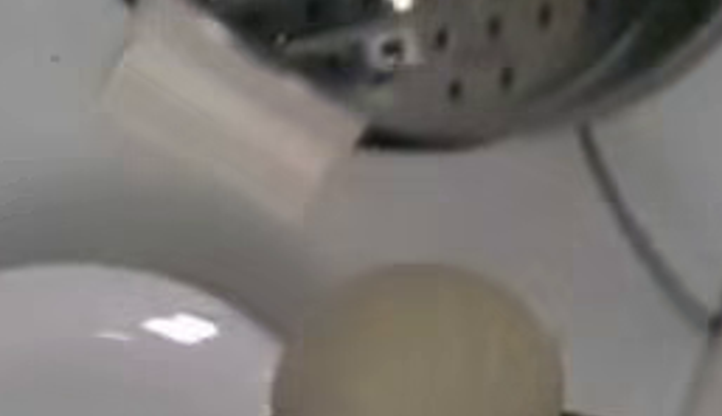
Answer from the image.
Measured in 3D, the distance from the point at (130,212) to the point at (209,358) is 8.9 centimeters.
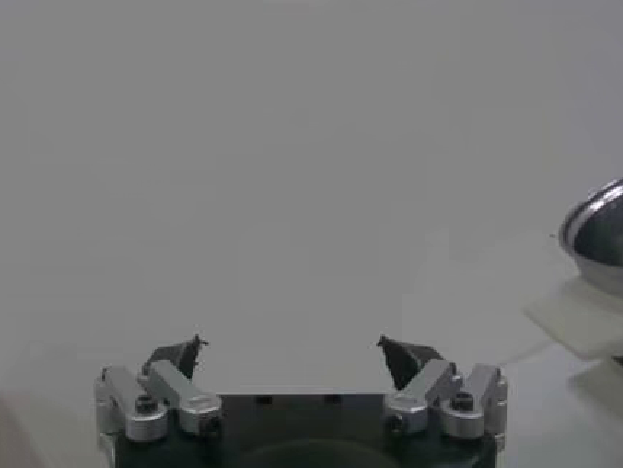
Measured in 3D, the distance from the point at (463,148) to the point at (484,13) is 15.5 centimeters.
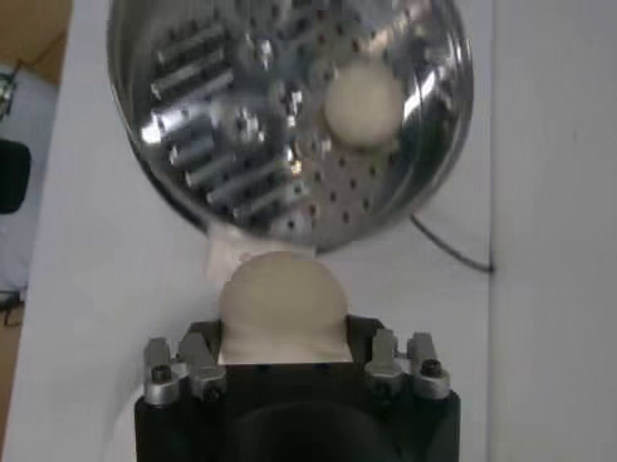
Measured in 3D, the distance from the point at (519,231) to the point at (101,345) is 55.1 centimeters.
